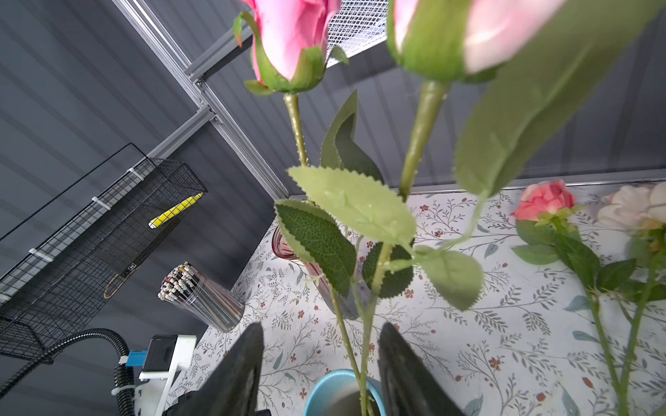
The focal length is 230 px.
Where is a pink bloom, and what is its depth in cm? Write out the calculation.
Location: (549, 197)
Opposite edges: (536, 184), (547, 212)
Size in pixels = √((547 - 536)² + (212 - 184)²) = 30 px
True size ≈ 4.6 cm
Distance from the camera = focal length × true size / size in pixels = 230 × 4.6 / 30 = 35.3 cm
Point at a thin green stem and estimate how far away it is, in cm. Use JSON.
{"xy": [593, 298], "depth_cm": 30.4}
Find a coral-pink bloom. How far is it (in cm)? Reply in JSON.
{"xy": [292, 22], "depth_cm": 10.3}
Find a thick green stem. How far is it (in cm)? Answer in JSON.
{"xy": [290, 97], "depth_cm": 12.8}
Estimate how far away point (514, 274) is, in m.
0.369
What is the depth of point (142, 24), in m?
0.584
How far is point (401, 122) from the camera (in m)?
0.503
